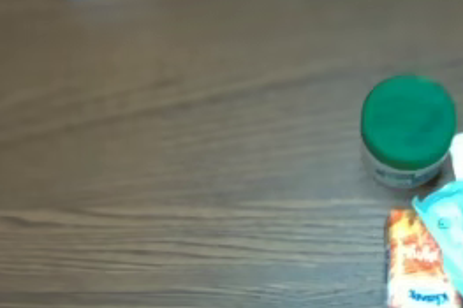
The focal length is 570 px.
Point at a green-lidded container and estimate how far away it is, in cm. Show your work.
Position in the image: (409, 120)
Edge pixels: (361, 132), (453, 132)
Apparent span = 453 − 361 = 92 px
True span ≈ 6.1 cm
Distance = focal length × true span ÷ apparent span = 570 × 6.1 ÷ 92 = 37.8 cm
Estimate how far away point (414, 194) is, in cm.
45.7
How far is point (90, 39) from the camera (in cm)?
56.2
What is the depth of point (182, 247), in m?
0.479
